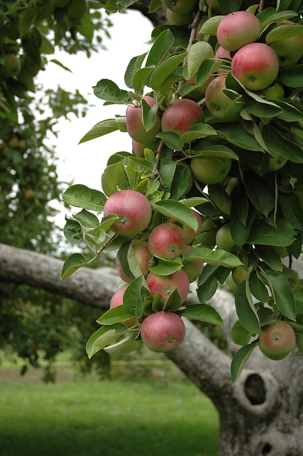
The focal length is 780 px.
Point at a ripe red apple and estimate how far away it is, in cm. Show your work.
Position in the image: (138, 124)
Endpoints: (135, 100), (146, 143)
Size in the image = sqrt((146 - 135)^2 + (143 - 100)^2) = 44 px
Physical size: about 7.3 cm
Depth = focal length * physical size / size in the image = 780 * 7.3 / 44 = 129.4 cm
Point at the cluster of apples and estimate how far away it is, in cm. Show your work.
Position in the image: (146, 257)
Endpoints: (139, 192), (171, 348)
Size in the image = sqrt((171 - 139)^2 + (348 - 192)^2) = 159 px
Physical size: about 23.2 cm
Depth = focal length * physical size / size in the image = 780 * 23.2 / 159 = 113.8 cm
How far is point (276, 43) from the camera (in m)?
1.202
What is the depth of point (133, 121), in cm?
124.6
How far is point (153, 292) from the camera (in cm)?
115.1
